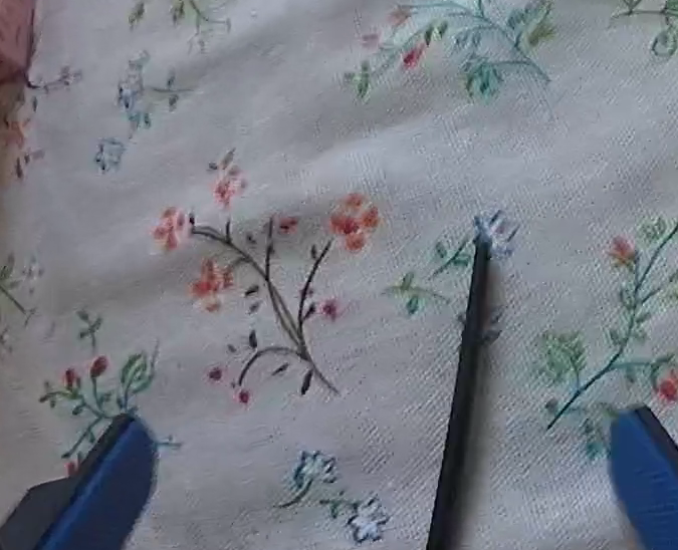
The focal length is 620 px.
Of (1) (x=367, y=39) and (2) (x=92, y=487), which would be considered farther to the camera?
(1) (x=367, y=39)

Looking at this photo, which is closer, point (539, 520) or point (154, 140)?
point (539, 520)

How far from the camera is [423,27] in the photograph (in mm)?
137

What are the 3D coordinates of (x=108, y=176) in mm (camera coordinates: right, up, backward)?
(-61, 25, -153)

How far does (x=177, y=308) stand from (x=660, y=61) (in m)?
0.125

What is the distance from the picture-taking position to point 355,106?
0.138 metres

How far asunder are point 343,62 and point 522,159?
0.160 feet

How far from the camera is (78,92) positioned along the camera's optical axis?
0.535ft

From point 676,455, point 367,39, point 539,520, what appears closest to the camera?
point 676,455

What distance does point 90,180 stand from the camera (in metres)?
0.155

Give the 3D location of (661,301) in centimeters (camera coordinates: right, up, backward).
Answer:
(6.4, -0.6, -11.2)

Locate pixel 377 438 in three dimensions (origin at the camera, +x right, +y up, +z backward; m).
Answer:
(0.007, -0.033, -0.123)

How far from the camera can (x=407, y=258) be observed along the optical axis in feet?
0.419

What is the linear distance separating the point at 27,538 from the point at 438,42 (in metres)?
0.128

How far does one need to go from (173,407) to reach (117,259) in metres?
0.040

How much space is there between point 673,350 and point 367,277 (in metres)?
0.065

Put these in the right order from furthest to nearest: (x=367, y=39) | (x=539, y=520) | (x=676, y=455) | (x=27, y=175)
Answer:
(x=27, y=175) > (x=367, y=39) > (x=539, y=520) > (x=676, y=455)

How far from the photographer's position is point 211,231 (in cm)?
14.1

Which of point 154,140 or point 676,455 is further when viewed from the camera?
point 154,140

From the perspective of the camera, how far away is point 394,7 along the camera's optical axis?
14.1 centimetres

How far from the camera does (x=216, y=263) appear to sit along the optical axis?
0.139 meters

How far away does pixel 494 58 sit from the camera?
0.429 feet

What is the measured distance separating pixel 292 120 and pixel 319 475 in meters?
0.080
